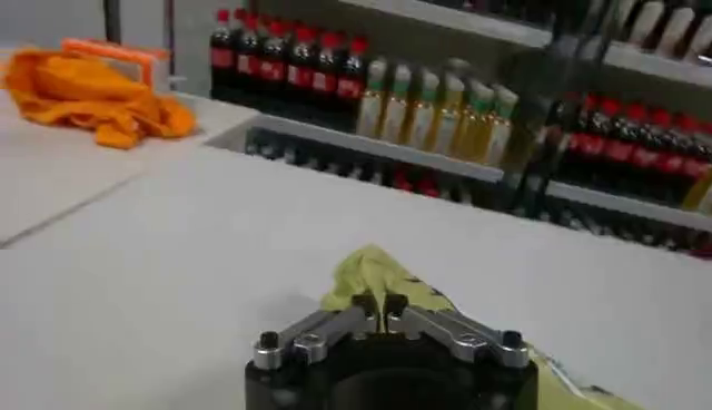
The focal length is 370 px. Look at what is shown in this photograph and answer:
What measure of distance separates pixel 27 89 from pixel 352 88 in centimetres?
67.9

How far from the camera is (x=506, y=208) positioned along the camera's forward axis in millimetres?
978

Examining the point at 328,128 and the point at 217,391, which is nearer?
the point at 217,391

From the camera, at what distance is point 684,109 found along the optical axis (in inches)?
48.30

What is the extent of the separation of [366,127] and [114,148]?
0.675 meters

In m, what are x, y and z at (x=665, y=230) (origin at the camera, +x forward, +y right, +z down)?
(1.247, 1.067, 0.082)

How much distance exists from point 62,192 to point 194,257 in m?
0.161

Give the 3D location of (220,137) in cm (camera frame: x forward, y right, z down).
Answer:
(61.5, -22.4, -11.5)

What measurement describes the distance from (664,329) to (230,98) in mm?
1026

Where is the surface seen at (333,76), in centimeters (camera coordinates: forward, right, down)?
(98.8, -5.7, -34.9)

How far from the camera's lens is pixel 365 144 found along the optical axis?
39.92 inches

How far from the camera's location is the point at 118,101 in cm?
53.8

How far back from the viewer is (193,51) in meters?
1.066

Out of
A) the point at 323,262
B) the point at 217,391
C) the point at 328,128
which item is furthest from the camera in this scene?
the point at 328,128

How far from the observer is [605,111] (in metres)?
0.978

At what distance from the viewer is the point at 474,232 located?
47.2 centimetres

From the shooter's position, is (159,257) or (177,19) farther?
(177,19)

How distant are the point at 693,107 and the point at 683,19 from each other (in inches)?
19.01

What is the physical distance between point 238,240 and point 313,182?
175 millimetres

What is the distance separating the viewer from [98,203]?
34.7cm

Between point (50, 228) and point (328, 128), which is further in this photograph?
point (328, 128)

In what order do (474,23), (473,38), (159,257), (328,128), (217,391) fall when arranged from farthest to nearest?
(473,38), (328,128), (474,23), (159,257), (217,391)

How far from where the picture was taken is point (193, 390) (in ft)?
0.665
